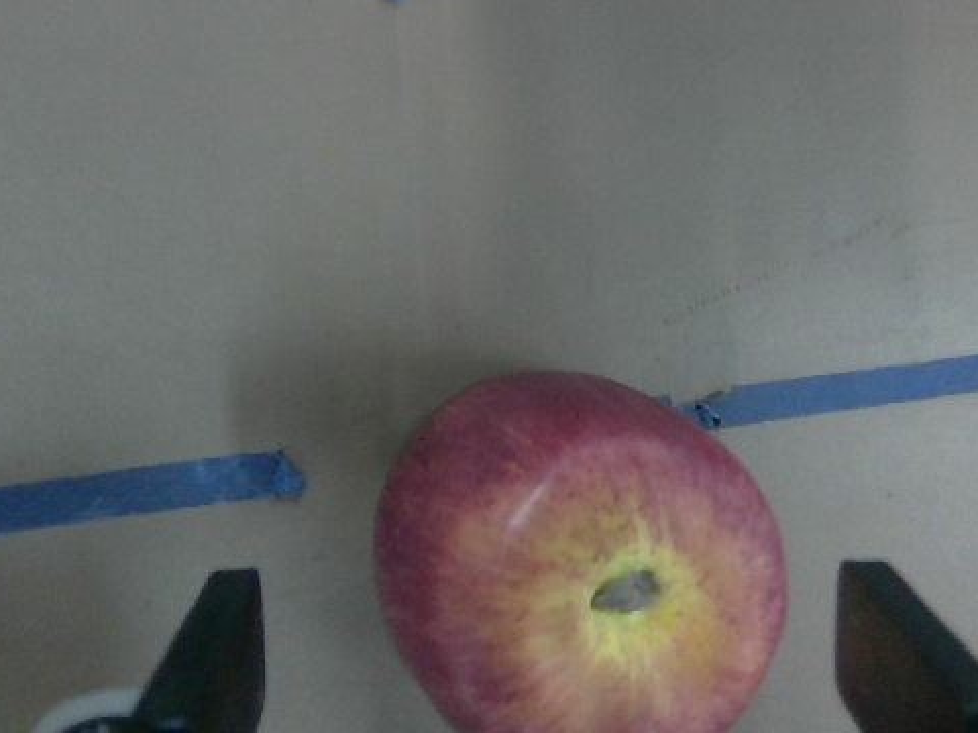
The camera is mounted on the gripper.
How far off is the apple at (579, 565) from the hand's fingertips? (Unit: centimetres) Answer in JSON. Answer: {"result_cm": 1.0}
